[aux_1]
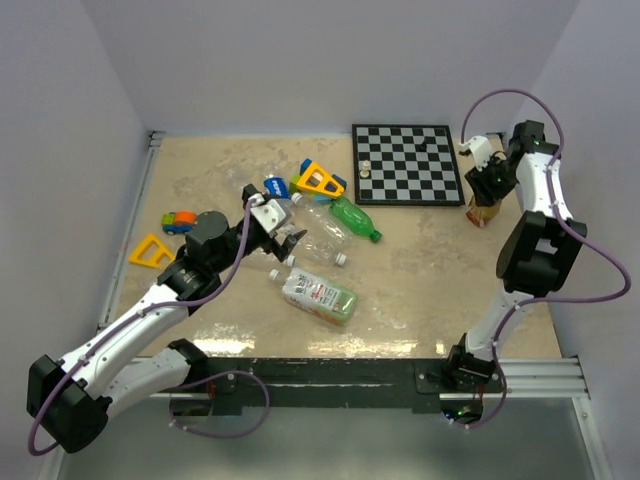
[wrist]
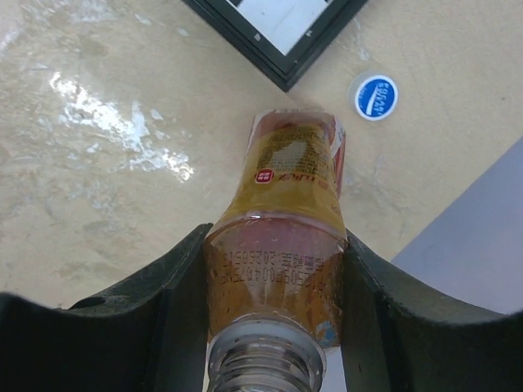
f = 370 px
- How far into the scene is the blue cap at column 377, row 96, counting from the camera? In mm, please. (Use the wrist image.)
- Approx. 234 mm
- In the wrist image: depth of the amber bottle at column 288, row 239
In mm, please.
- Approx. 116 mm
